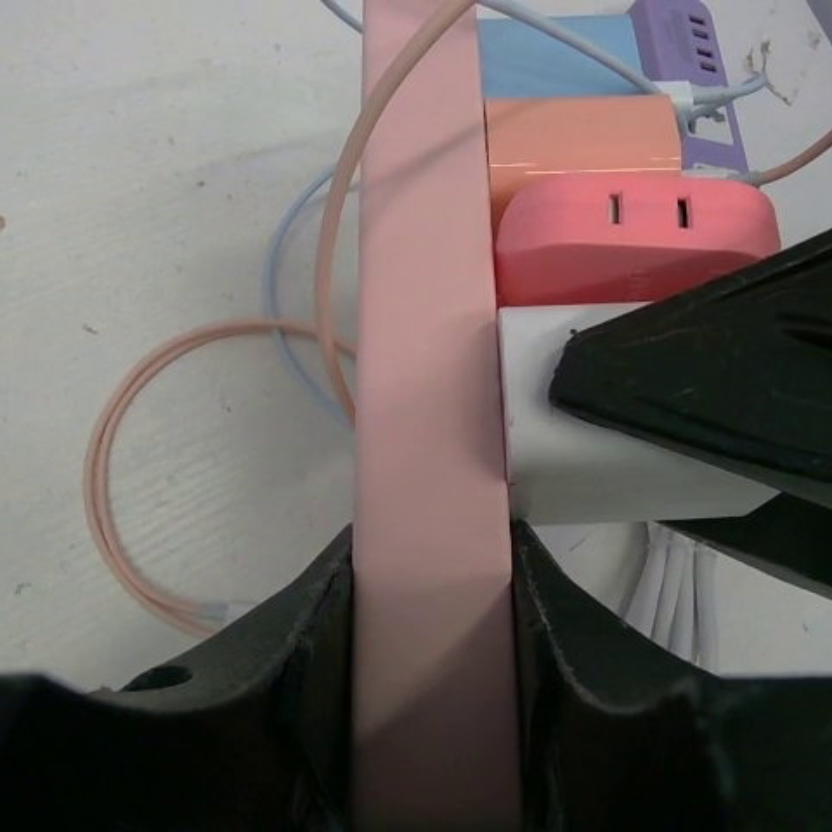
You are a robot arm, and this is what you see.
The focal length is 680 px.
In a straight line, how far is the long pale-pink plastic socket strip near (437, 728) from the fingertips? Roughly is fine. Tell me briefly.

0.05 metres, roughly.

Tell me if the tool tip is pointed at the light-blue block near (526, 65) with no more than 0.05 metres of miss. True or false?

false

How far to the side of the end effector does the purple socket strip near (675, 33) lie? Roughly is fine. Tell me briefly.

Looks like 0.12 metres to the right.

